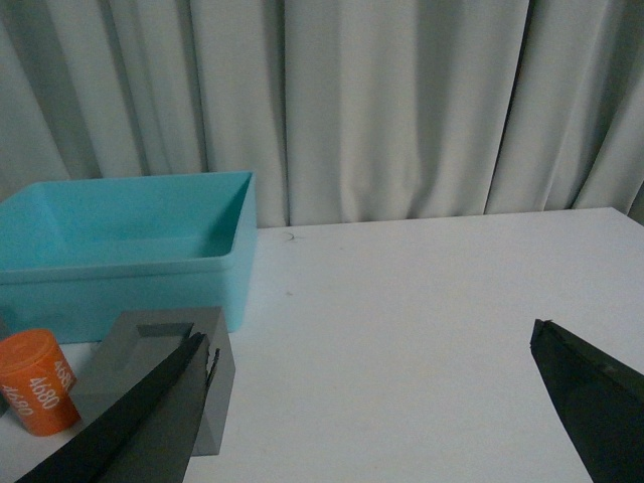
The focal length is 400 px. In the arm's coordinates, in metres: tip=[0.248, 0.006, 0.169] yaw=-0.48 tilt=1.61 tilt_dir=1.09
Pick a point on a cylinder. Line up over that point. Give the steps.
Cylinder: pixel (36, 380)
Going straight down, the gripper lands: below the image
Offset right in the image ≈ -0.234 m
Offset up in the image ≈ 0.144 m
Image right, in the arm's axes = (cos(yaw), sin(yaw)) = (cos(-0.48), sin(-0.48)) = (0.887, -0.462)
Image up, in the arm's axes = (-sin(yaw), cos(yaw)) = (0.462, 0.887)
Move = offset right * image right + offset up * image up = -0.234 * (0.887, -0.462) + 0.144 * (0.462, 0.887) = (-0.141, 0.236) m
New position = tip + move = (0.248, 0.006) + (-0.141, 0.236) = (0.107, 0.242) m
Length of the move = sqrt((-0.141)^2 + 0.236^2) = 0.275 m
Lined up before moving (within 0.02 m)? 0.275 >= 0.02, so no
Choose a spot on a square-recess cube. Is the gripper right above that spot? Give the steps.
Square-recess cube: pixel (124, 365)
Going straight down, the gripper lands: below the image
Offset right in the image ≈ -0.164 m
Offset up in the image ≈ 0.148 m
Image right, in the arm's axes = (cos(yaw), sin(yaw)) = (cos(-0.48), sin(-0.48)) = (0.887, -0.462)
Image up, in the arm's axes = (-sin(yaw), cos(yaw)) = (0.462, 0.887)
Move = offset right * image right + offset up * image up = -0.164 * (0.887, -0.462) + 0.148 * (0.462, 0.887) = (-0.077, 0.207) m
New position = tip + move = (0.248, 0.006) + (-0.077, 0.207) = (0.171, 0.213) m
Length of the move = sqrt((-0.077)^2 + 0.207^2) = 0.221 m
Lined up (within 0.02 m)? 0.221 >= 0.02, so no
